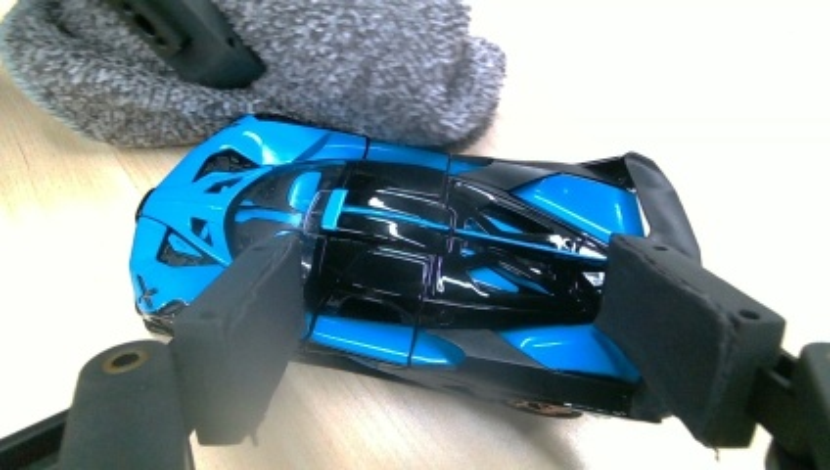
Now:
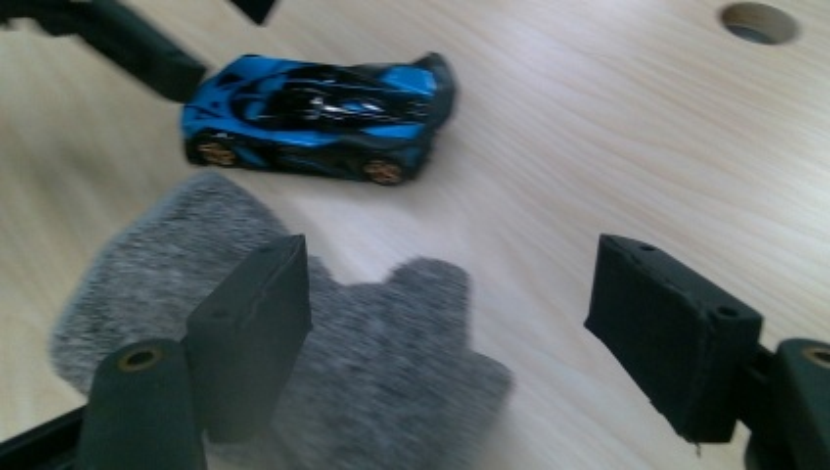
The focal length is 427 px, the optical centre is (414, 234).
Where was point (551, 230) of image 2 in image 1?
out of view
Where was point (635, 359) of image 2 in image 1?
on the gripper
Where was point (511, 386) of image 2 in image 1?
out of view
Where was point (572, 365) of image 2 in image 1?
out of view
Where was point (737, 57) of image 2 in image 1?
out of view
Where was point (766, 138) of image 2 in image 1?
out of view
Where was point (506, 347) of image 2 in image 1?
out of view
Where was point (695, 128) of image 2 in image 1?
out of view
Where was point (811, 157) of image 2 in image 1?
out of view
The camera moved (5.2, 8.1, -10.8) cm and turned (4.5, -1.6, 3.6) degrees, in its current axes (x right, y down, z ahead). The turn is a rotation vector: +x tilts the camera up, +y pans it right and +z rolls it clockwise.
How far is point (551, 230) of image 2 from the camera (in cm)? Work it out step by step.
In image 1: out of view, so can't triangulate
Depth by eye ≈ 20.4 cm
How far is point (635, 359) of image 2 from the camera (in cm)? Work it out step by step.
In image 1: it moves with the camera, so can't triangulate
Depth by eye ≈ 8.3 cm
